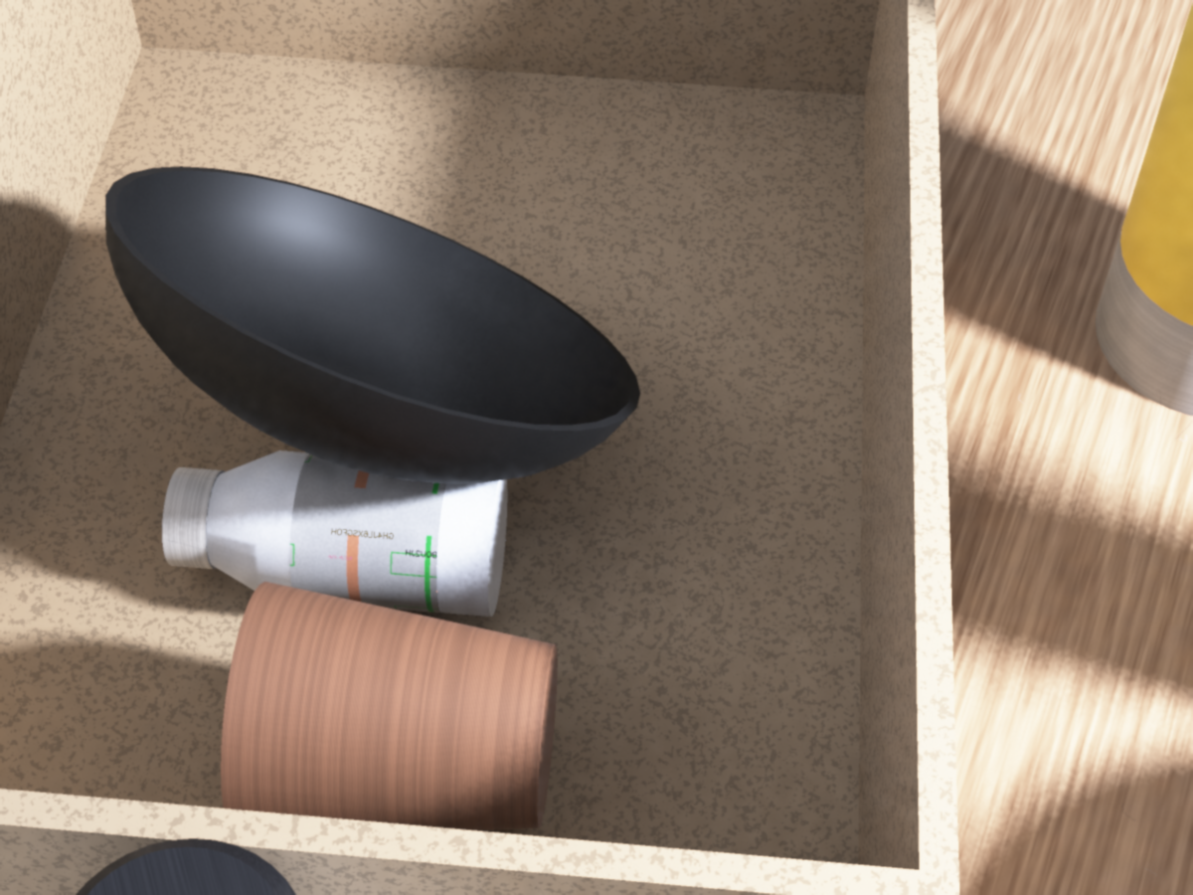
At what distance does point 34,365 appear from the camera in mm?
645

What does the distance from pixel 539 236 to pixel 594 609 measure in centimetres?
16.2

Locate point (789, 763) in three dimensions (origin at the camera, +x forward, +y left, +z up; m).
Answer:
(0.552, -0.056, -0.092)

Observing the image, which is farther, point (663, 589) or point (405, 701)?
point (663, 589)

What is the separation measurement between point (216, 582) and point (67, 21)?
0.700 feet

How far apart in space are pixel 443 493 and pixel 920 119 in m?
0.18

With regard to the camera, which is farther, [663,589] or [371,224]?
[371,224]

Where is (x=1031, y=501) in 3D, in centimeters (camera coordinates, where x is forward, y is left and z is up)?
(61.6, -14.1, -1.8)

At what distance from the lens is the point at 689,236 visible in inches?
26.99

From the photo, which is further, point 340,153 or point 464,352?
point 340,153

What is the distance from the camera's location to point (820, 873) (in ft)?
1.32

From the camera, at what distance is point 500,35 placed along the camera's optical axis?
2.386 feet

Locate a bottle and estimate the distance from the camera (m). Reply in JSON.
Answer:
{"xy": [342, 532], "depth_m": 0.553}

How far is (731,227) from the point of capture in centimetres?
68.9

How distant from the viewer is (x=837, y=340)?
655 mm

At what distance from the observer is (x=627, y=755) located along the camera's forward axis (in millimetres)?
553

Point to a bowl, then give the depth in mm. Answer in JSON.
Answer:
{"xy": [362, 327], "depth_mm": 620}

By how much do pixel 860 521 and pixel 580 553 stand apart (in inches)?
3.55

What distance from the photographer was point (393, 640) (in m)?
0.50
